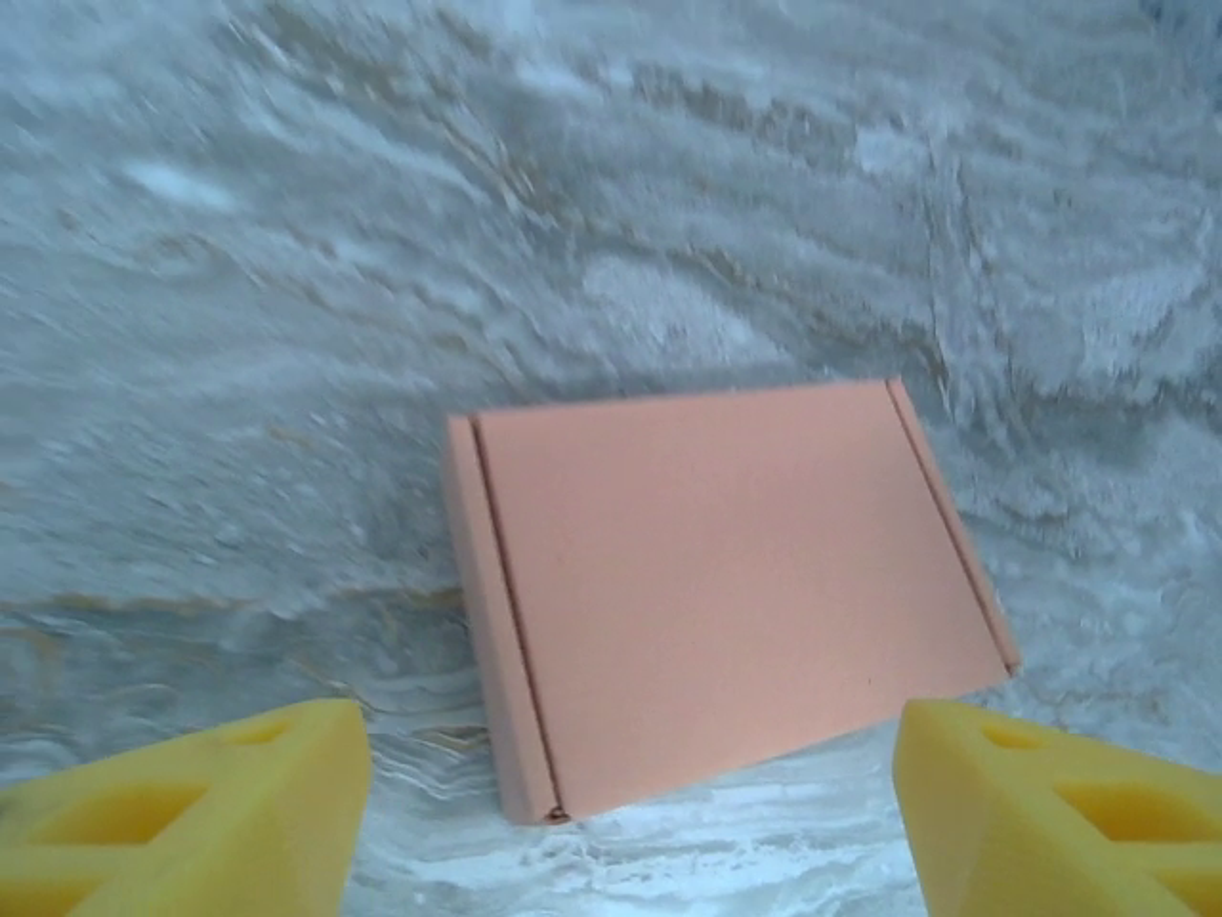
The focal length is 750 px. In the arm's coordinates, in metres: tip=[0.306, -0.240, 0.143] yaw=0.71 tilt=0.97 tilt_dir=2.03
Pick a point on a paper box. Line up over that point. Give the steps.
Paper box: pixel (726, 583)
Where the gripper would land: (468, 798)
Error right in the image ≈ 0.056 m
Error up in the image ≈ 0.052 m
Image right, in the arm's axes = (cos(yaw), sin(yaw)) = (cos(0.71), sin(0.71)) = (0.758, 0.652)
Image up, in the arm's axes = (-sin(yaw), cos(yaw)) = (-0.652, 0.758)
Move = error right × image right + error up × image up = 0.056 × (0.758, 0.652) + 0.052 × (-0.652, 0.758) = (0.009, 0.076) m
Goal = tip + move = (0.306, -0.240) + (0.009, 0.076) = (0.315, -0.164) m
Length of the move = √(0.009² + 0.076²) = 0.077 m
Lined up before moving (within 0.02 m)? 0.077 ≥ 0.02, so no
